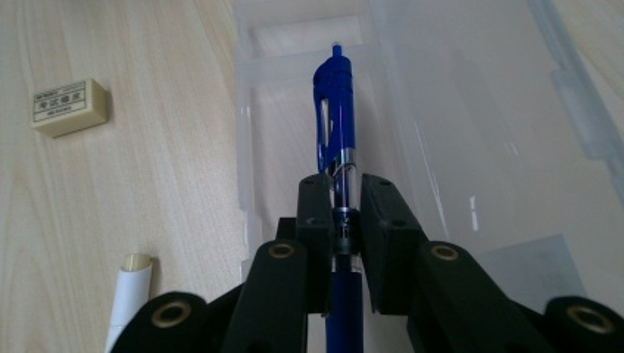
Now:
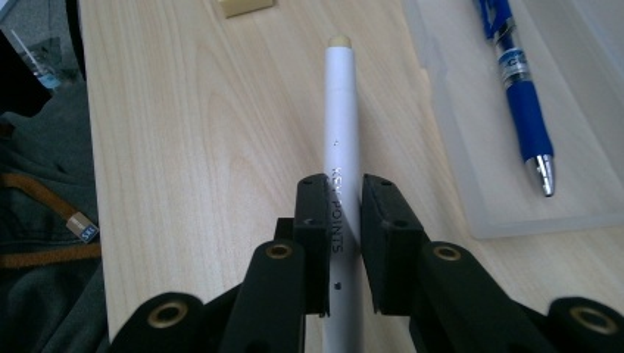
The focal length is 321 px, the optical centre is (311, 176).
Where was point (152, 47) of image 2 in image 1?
out of view
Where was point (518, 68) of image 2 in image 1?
hidden
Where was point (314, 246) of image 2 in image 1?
on the gripper
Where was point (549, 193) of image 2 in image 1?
out of view
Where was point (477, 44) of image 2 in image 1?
hidden
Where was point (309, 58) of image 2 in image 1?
[136, 200]
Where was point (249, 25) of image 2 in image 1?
[77, 149]
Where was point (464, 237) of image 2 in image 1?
out of view
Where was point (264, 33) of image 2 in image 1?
[92, 161]
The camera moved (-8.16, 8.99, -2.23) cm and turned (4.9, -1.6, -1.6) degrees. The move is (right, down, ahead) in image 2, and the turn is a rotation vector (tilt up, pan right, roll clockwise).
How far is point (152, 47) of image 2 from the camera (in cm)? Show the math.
Same point in image 1: out of view, so can't triangulate
Depth: about 19.5 cm
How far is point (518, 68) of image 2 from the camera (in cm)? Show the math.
Same point in image 1: hidden, so can't triangulate
Depth: about 15.0 cm
